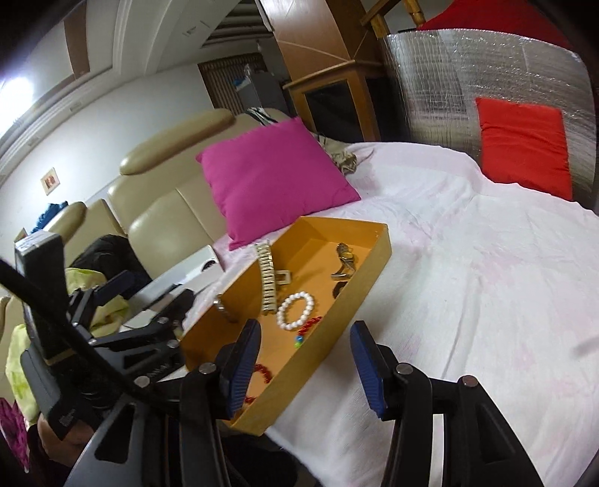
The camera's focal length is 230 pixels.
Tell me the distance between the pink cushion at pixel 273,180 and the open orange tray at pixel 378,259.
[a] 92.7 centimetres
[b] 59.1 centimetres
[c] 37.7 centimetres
[c] 37.7 centimetres
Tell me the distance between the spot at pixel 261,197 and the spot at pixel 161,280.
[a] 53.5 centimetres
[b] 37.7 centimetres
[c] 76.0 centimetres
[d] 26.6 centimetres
[b] 37.7 centimetres
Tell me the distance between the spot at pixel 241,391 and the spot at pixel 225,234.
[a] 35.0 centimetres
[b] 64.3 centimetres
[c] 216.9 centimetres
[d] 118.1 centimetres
[b] 64.3 centimetres
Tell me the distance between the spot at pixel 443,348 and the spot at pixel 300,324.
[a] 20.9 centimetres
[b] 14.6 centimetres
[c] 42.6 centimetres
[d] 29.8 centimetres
[a] 20.9 centimetres
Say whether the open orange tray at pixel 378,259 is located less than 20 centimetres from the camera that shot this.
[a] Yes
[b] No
[b] No
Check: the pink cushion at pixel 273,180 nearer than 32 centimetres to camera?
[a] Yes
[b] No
[b] No
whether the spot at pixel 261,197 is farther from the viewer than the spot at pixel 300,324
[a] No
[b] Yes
[b] Yes
